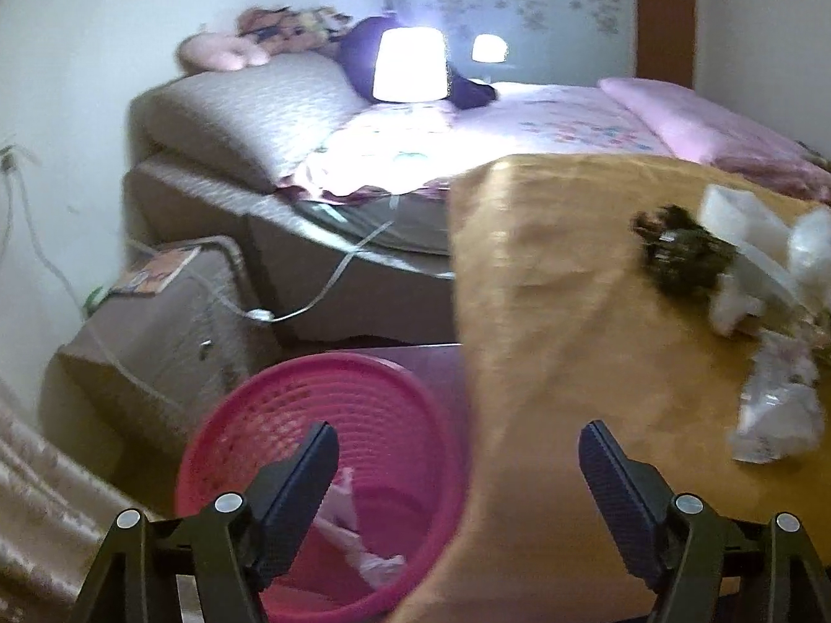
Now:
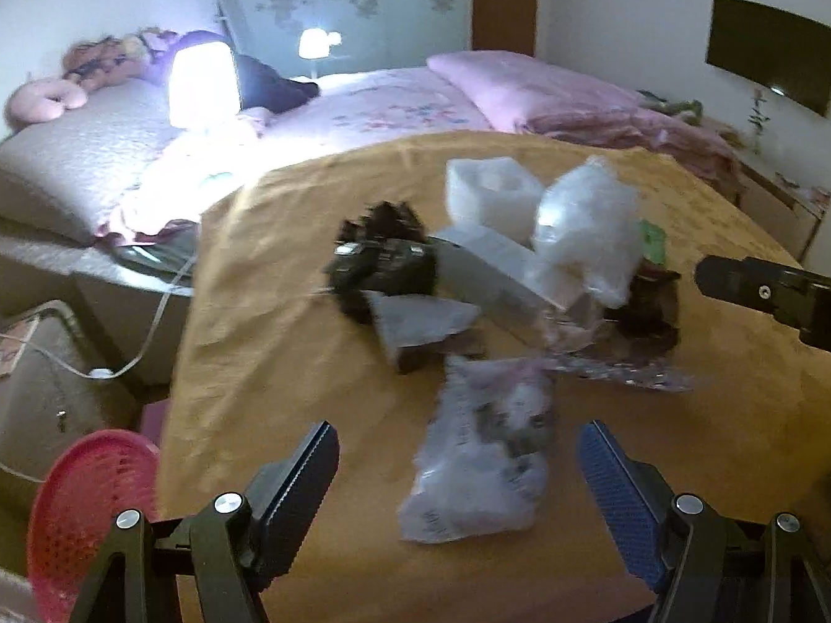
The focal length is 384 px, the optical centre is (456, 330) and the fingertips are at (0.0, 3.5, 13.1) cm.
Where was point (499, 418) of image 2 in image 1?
[794, 377]
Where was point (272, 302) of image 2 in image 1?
[583, 264]
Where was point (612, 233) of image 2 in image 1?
out of view
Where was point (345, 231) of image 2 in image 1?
[637, 222]
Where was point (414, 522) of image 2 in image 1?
[751, 444]
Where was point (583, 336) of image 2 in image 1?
[824, 337]
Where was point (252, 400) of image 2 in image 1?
[595, 340]
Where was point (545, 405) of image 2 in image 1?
[816, 375]
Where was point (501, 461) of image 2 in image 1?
[812, 403]
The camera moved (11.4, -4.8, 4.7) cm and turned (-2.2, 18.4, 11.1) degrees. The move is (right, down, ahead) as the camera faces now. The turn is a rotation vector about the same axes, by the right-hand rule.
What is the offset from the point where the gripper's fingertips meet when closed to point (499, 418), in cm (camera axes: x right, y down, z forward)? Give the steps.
In image 1: (794, 377)
Lens distortion: too large to triangulate
Depth ≈ 14.8 cm
Right of the camera = (x - centre x) * depth / focal length = (499 - 456) * 14.8 / 384 = 1.7 cm
Down from the camera = (y - centre y) * depth / focal length = (418 - 330) * 14.8 / 384 = 3.4 cm
Offset = (right, down, depth) - fingertips = (1.7, 3.4, 14.8) - (0.0, 3.5, 13.1) = (1.7, -0.1, 1.7) cm
Between the fingers? no
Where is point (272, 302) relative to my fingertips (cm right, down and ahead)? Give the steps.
In image 1: (583, 264)
Lens distortion: too large to triangulate
Depth ≈ 22.8 cm
Right of the camera ≈ -12.0 cm
Down from the camera ≈ -1.8 cm
Offset = (right, down, depth) - fingertips = (-12.0, -1.8, 22.8) - (0.0, 3.5, 13.1) = (-12.0, -5.3, 9.7) cm
Between the fingers? no
